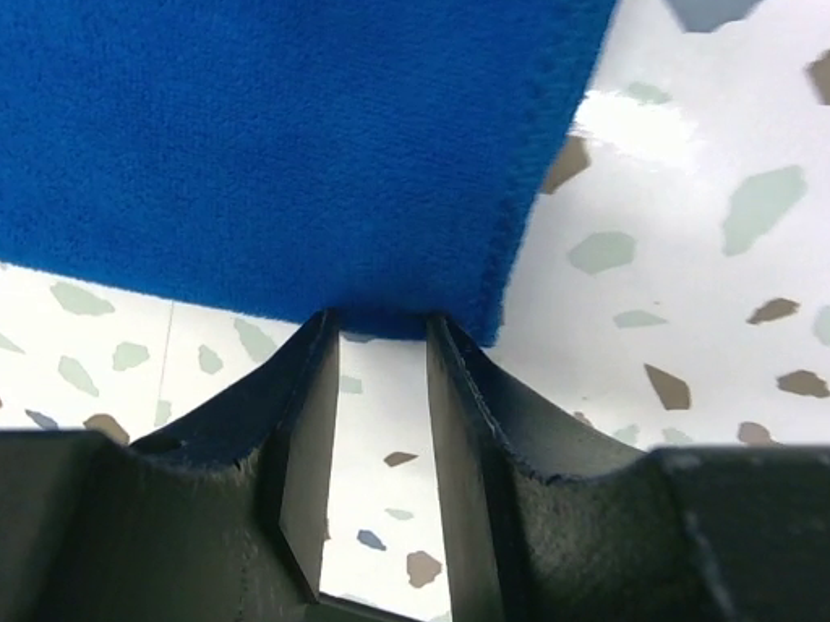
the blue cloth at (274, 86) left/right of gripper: left
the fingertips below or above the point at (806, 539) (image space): above
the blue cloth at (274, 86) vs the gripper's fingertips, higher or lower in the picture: higher
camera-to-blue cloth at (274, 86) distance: 12 centimeters
